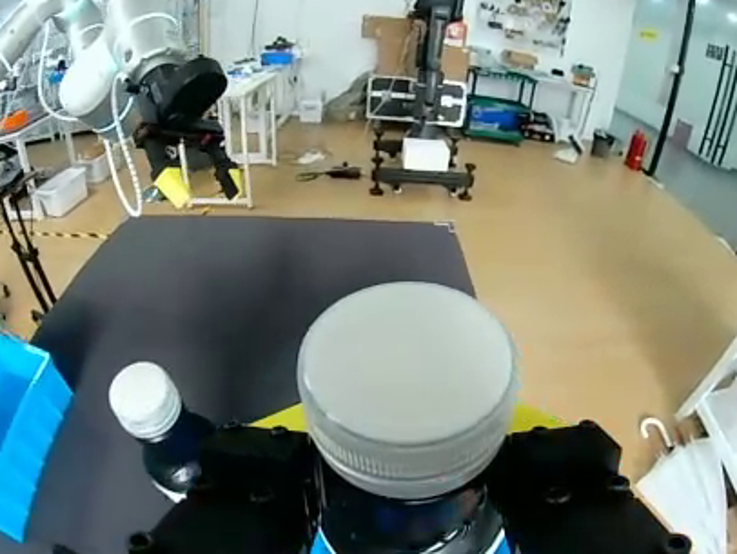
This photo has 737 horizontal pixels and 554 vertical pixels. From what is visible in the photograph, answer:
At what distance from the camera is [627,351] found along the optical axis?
140.0 centimetres

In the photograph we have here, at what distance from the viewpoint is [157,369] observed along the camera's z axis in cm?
18.9

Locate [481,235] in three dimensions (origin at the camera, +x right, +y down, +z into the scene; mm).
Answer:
(647, -239, 2129)

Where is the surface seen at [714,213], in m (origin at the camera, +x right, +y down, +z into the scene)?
(3.023, -0.540, 2.338)

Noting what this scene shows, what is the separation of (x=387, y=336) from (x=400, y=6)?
4273 millimetres

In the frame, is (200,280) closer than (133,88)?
No

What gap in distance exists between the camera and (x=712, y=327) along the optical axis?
145.5cm

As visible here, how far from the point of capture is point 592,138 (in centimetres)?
380.9

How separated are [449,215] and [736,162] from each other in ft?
8.74

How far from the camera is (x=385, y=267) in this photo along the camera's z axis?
0.60m

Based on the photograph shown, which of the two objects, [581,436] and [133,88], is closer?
[581,436]

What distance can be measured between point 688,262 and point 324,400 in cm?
287.8

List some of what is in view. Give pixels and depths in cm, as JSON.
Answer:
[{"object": "pale grey ribbed cap", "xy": [407, 389], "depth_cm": 6.7}]

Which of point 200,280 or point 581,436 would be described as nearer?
point 581,436

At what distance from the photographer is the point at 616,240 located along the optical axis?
2123 mm

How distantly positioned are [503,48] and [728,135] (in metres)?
2.58

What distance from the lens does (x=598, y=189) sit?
2752 mm

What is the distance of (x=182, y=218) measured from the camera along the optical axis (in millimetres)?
696
